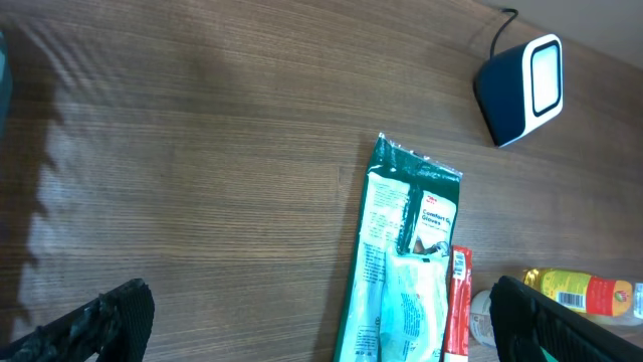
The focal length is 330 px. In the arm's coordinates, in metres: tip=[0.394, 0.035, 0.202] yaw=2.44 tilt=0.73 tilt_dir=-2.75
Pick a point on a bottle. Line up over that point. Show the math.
Bottle: pixel (606, 300)
Where the gripper would land: (227, 258)
Gap right in the image: about 0.400 m
Gap up in the image: about -0.044 m
Image right, in the arm's axes = (cos(yaw), sin(yaw)) = (cos(2.44), sin(2.44)) = (-0.764, 0.645)
Image up, in the arm's axes = (-sin(yaw), cos(yaw)) = (-0.645, -0.764)
Move = gap right * image right + gap up * image up = 0.400 * (-0.764, 0.645) + (-0.044) * (-0.645, -0.764) = (-0.277, 0.292) m
New position = tip + move = (0.394, 0.035) + (-0.277, 0.292) = (0.117, 0.327) m
Length of the move = sqrt((-0.277)^2 + 0.292^2) = 0.402 m
Lined up before the move (within 0.02 m)? 0.402 >= 0.02, so no
